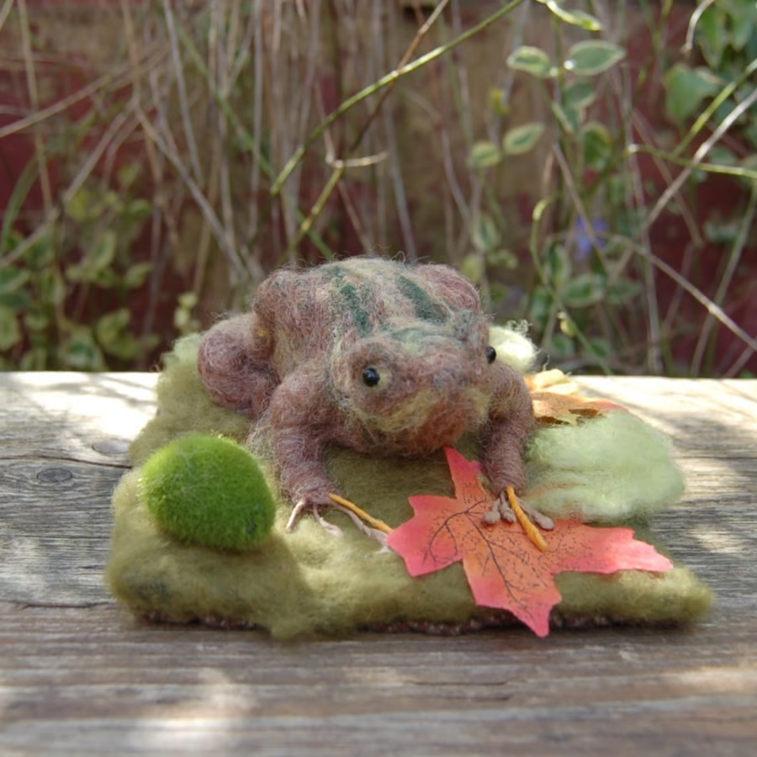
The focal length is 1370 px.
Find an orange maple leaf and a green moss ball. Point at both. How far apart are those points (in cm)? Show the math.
Orange maple leaf: pixel (508, 549), depth ≈ 32.7 cm
Green moss ball: pixel (209, 494), depth ≈ 31.7 cm
Gap across the image ≈ 7.2 cm
Depth gap = 32.7 - 31.7 = 1.0 cm
Straight-line distance = √(gap across the image² + depth gap²) = √(7.2² + 1.0²) = 7.3 cm
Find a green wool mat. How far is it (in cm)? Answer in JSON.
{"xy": [371, 570], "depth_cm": 31.7}
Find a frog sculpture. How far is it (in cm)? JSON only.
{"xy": [369, 372], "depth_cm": 32.7}
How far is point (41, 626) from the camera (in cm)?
31.7
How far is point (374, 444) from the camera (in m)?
0.354
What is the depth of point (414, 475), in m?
0.355
